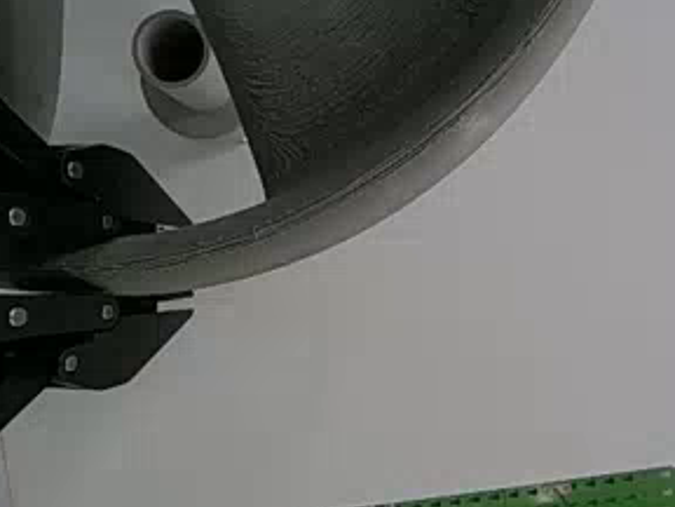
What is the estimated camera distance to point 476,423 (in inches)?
14.22

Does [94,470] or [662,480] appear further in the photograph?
[662,480]

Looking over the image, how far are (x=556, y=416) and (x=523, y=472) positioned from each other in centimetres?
4.9

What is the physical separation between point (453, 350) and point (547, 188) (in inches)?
5.37

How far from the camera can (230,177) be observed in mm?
372

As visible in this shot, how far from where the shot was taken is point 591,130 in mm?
354

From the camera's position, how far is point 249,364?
1.222ft

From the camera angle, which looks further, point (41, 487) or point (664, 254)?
point (41, 487)

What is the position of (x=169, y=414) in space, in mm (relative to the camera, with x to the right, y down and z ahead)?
(-120, 117, 378)

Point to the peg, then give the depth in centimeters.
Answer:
[207, 92], 26.8 centimeters

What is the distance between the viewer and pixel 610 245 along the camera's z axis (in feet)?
1.15

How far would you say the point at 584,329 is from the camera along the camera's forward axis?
1.159 ft

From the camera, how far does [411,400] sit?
0.36 m

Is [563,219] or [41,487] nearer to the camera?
[563,219]

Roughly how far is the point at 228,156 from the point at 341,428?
8.34 inches

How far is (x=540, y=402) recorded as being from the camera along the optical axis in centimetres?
35.7

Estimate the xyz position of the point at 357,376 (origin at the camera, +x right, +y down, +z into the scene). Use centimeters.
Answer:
(1.5, 9.0, 36.7)

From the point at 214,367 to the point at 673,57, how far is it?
40.7 centimetres
